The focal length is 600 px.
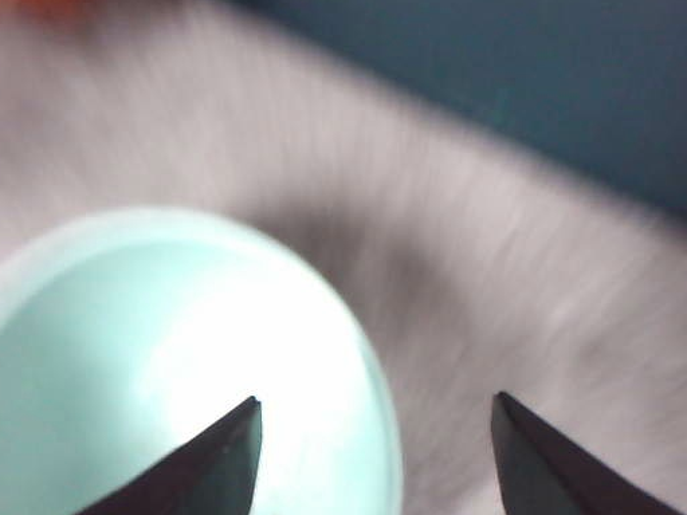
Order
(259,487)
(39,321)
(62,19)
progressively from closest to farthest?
(39,321) → (259,487) → (62,19)

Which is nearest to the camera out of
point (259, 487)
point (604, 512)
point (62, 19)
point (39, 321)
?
point (604, 512)

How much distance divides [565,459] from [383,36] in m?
0.15

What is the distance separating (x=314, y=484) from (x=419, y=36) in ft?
0.48

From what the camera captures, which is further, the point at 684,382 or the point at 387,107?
the point at 387,107

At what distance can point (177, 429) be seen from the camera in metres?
0.20

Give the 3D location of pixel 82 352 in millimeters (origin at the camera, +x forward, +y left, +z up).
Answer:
(182, 76, -28)

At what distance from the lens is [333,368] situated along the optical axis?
19.2cm

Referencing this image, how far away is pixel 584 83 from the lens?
0.18 m

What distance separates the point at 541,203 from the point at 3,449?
0.17 m

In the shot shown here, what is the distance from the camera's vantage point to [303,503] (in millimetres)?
189

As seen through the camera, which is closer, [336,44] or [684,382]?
[684,382]

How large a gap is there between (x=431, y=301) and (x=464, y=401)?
32 millimetres

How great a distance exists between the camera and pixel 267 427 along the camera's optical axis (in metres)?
0.20

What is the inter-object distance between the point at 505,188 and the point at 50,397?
0.15 metres

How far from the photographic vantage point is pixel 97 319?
7.03 inches

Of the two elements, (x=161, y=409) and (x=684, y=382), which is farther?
(x=161, y=409)

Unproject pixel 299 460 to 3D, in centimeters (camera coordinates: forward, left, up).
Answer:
(19.1, 1.4, -6.4)

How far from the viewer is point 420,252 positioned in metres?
0.19

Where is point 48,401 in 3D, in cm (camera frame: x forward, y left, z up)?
(18.0, 8.5, -4.2)

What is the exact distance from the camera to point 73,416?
18.7 cm

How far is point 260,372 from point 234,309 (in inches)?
0.89

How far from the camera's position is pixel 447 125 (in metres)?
0.19
